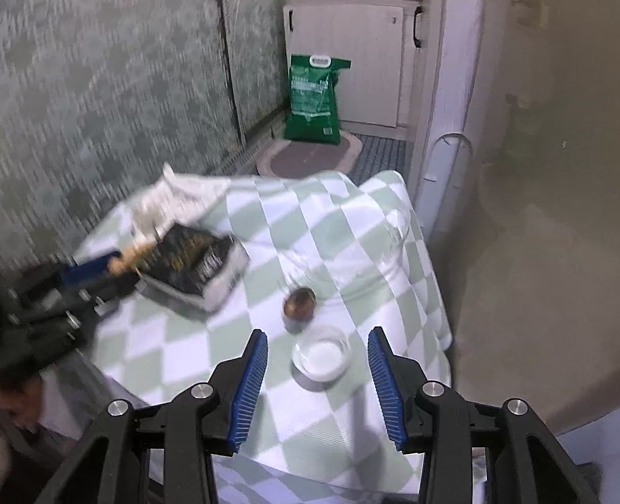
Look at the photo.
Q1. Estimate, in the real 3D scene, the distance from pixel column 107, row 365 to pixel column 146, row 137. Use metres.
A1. around 0.645 m

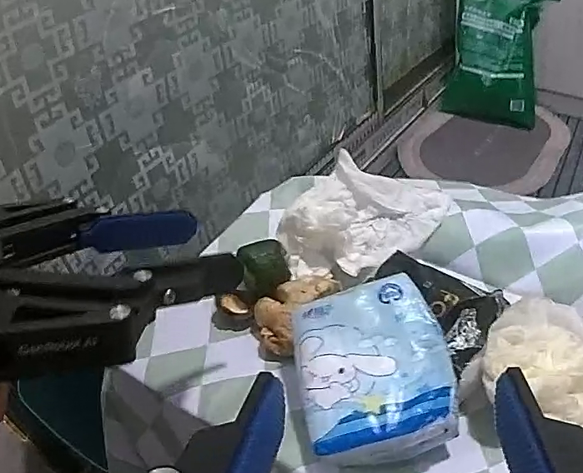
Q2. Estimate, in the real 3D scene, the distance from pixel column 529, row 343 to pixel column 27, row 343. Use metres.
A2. around 0.193 m

